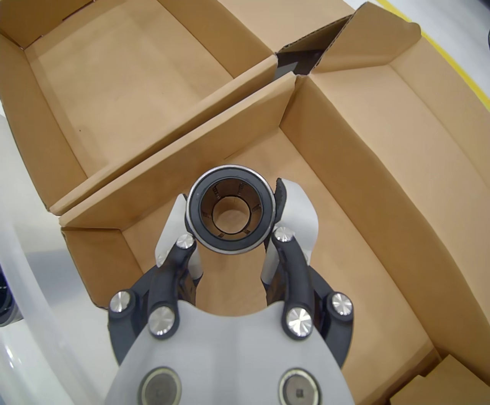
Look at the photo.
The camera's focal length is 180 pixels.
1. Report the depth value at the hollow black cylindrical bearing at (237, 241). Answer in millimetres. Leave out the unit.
103
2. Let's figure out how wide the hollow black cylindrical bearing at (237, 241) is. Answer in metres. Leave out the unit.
0.050
